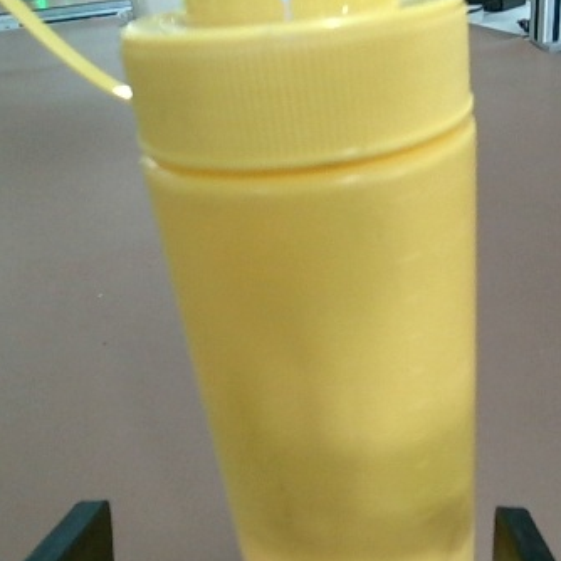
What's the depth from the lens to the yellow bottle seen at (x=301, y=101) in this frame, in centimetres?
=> Maybe 9.2 cm.
